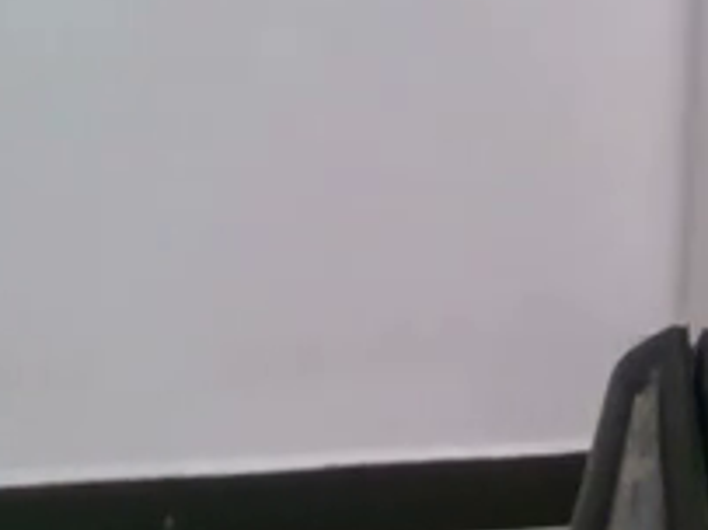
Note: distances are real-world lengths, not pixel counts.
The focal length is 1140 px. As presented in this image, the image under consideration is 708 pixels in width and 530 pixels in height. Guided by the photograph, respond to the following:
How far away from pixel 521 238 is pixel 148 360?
0.244m

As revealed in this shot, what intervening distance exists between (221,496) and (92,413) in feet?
0.316

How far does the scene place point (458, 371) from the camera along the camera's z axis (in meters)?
0.738

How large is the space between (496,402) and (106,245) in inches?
10.03

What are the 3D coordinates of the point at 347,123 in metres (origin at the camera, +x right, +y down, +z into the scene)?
(0.000, -0.078, 0.673)

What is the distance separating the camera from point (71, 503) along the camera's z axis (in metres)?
0.790

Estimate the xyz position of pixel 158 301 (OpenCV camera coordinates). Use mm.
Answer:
(-113, 24, 731)

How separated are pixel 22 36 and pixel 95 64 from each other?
37 mm

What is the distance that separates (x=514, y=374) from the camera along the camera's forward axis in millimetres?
738

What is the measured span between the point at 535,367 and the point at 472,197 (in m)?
0.125

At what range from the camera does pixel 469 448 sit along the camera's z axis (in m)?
0.763

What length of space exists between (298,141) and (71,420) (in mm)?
242

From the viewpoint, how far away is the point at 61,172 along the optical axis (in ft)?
2.293

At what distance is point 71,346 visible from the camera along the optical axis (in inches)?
29.48

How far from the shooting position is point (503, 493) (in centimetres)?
76.8

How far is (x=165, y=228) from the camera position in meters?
0.709

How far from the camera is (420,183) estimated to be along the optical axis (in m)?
0.684

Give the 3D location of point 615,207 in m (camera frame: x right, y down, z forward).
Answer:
(0.157, -0.035, 0.680)
